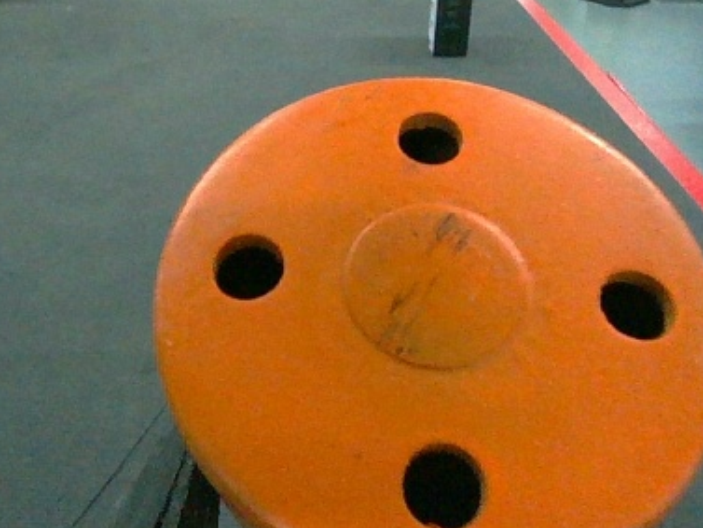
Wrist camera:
depth of the orange cap @ (437, 327) = 6.5 cm.
est. distance the point at (207, 351) to the orange cap @ (437, 327) = 2.0 cm.
distance from the point at (595, 217) to the point at (71, 482) = 34.0 cm.
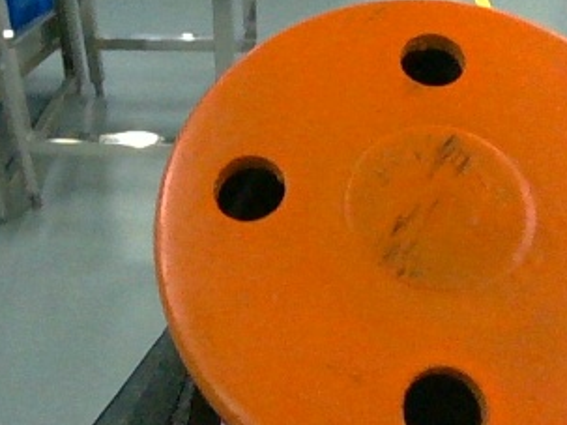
depth of the orange cap @ (438, 242) = 6.5 cm.
est. distance the orange cap @ (438, 242) to the point at (470, 351) = 1.0 cm.
distance from the point at (466, 178) to the point at (506, 68) = 1.1 cm.
